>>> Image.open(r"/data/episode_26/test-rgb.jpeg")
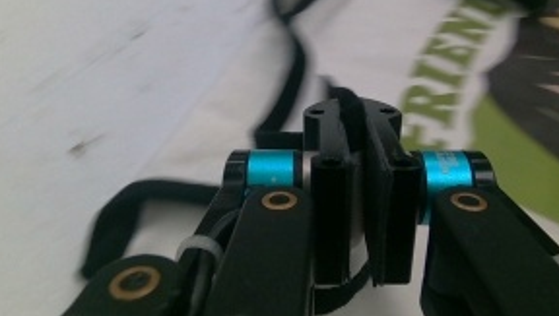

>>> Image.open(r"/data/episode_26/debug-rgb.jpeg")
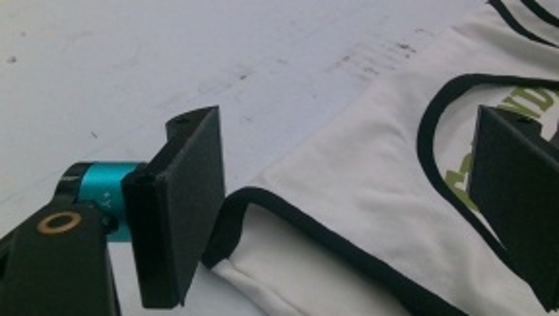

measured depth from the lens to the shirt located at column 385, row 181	22 centimetres
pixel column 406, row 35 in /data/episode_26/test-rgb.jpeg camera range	21 centimetres
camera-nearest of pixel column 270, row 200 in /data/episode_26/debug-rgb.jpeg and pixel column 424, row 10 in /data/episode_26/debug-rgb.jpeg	Pixel column 270, row 200 in /data/episode_26/debug-rgb.jpeg
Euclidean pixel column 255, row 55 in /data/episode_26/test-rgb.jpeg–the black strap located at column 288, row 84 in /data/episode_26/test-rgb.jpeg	3 centimetres
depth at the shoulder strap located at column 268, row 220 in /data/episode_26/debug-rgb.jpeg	20 centimetres
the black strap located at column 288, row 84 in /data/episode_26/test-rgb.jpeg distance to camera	20 centimetres
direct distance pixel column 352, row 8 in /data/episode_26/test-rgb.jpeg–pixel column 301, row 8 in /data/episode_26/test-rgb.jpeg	3 centimetres
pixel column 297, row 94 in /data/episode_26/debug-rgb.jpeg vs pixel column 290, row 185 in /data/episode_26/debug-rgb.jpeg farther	Pixel column 297, row 94 in /data/episode_26/debug-rgb.jpeg
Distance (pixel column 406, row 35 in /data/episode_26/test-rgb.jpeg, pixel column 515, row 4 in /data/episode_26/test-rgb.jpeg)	7 centimetres
